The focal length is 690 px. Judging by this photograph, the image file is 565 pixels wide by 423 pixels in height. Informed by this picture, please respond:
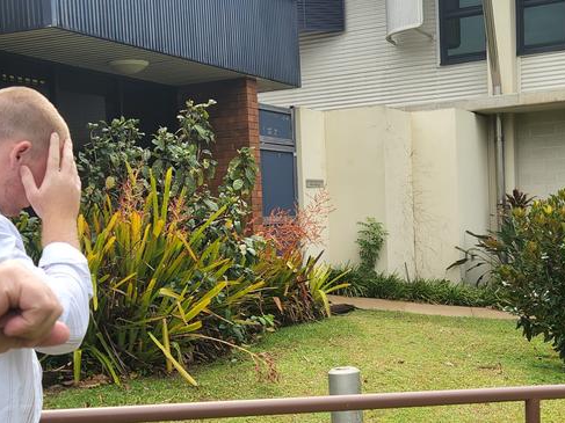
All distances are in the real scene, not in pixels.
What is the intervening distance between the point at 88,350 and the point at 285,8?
640 centimetres

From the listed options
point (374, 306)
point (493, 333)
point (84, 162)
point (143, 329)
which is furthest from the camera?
point (374, 306)

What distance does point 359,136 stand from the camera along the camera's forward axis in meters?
11.7

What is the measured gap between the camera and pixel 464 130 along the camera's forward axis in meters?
12.4

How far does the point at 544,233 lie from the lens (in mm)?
6290

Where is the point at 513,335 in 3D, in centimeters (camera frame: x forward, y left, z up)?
(793, -263, -141)

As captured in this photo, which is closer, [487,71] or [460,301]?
[460,301]

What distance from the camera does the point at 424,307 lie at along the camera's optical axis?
10095 mm

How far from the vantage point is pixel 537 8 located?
13170 mm

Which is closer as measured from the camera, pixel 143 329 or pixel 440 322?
pixel 143 329

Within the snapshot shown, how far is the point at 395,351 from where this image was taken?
685cm

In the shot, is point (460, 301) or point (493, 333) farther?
point (460, 301)

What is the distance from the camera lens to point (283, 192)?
10639mm

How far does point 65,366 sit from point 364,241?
23.1ft

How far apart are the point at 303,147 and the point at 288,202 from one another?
1035mm

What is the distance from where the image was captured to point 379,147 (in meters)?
11.6

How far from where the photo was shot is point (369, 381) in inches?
225

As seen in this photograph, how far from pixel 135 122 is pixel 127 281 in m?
2.13

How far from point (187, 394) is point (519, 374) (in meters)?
2.97

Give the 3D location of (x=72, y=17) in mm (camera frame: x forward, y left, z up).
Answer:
(6347, 1955, 1804)

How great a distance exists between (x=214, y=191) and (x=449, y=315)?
11.8 ft

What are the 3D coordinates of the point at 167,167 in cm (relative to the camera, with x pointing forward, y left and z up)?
(687, 115, 44)

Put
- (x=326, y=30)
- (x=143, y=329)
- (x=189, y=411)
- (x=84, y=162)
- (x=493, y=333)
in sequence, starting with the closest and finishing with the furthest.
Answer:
(x=189, y=411) → (x=143, y=329) → (x=84, y=162) → (x=493, y=333) → (x=326, y=30)
